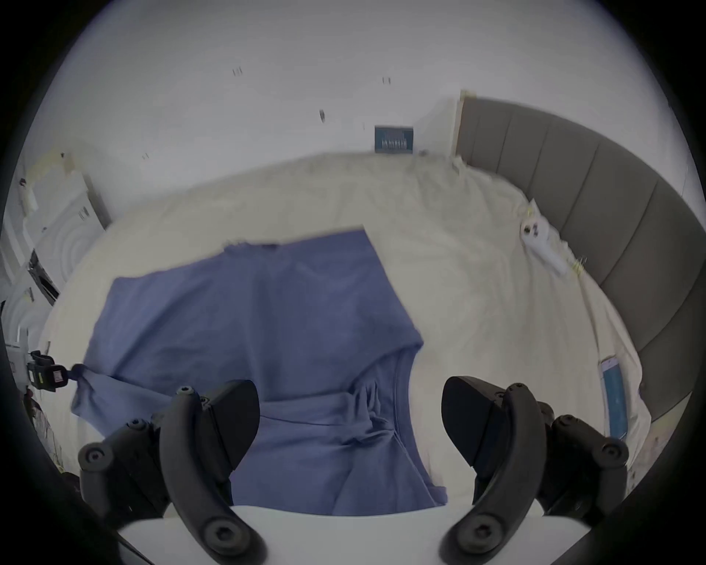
Is the spot at pixel (429, 157) in excess of 1 meter from the lens? (Y/N)
N
Is the spot at pixel (370, 356) in excess of 0.1 meters from the lens? (Y/N)
Y
Is the spot at pixel (525, 266) in excess of 0.6 meters from the lens? (Y/N)
N
Is the spot at pixel (221, 247) in excess of 0.21 meters from the lens? (Y/N)
Y
